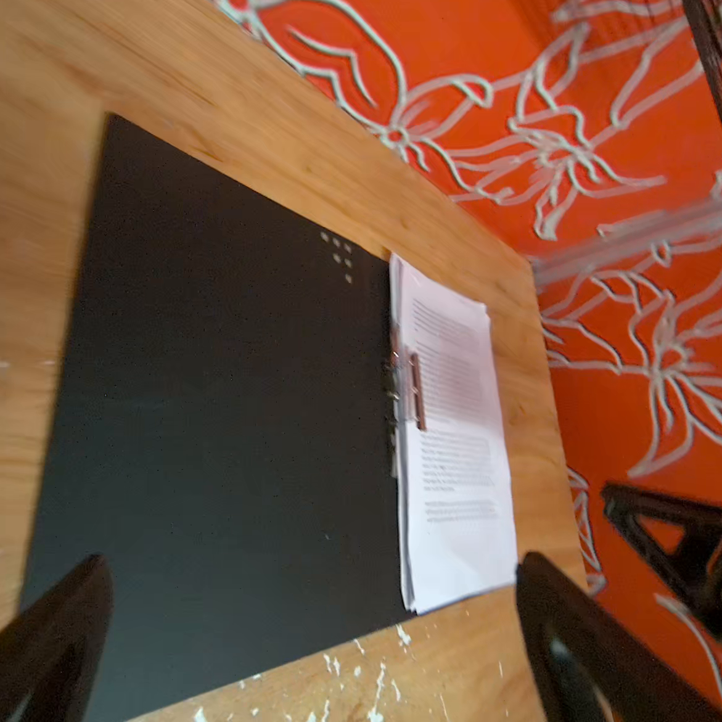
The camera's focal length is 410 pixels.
Operator: Relative to my fingertips, how far to the side is the paper at (x=459, y=556)? Use centimetres.
Robot: right 14.7 cm
Operator: Is the paper at (x=459, y=556) still farther away than 28 cm along the line the tool tip is pointing? Reply YES or NO.
Robot: NO
